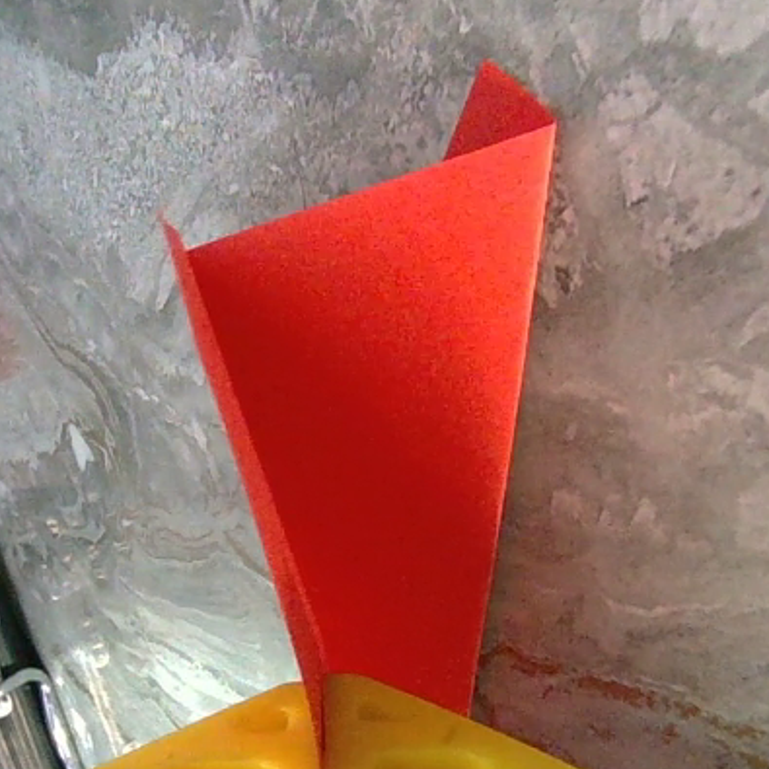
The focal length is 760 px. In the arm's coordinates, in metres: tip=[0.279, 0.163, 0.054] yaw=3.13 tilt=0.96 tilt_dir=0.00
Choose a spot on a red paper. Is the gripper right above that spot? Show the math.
Red paper: pixel (361, 320)
Going straight down, the gripper lands at: (536, 594)
Gap right in the image: about -0.022 m
Gap up in the image: about 0.040 m
Image right, in the arm's axes = (cos(yaw), sin(yaw)) = (cos(3.13), sin(3.13)) = (-1.000, 0.012)
Image up, in the arm's axes = (-sin(yaw), cos(yaw)) = (-0.012, -1.000)
Move = gap right * image right + gap up * image up = -0.022 * (-1.000, 0.012) + 0.040 * (-0.012, -1.000) = (0.022, -0.040) m
Goal = tip + move = (0.279, 0.163) + (0.022, -0.040) = (0.301, 0.123) m
Length of the move = sqrt(0.022^2 + (-0.040)^2) = 0.046 m
Lined up (within 0.02 m)? 0.046 >= 0.02, so no
